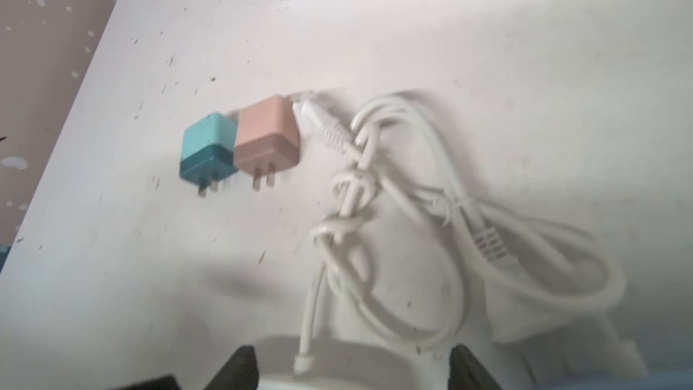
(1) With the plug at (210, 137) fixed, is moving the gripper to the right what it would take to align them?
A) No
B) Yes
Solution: A)
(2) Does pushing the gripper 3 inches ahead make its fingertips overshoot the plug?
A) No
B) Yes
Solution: A)
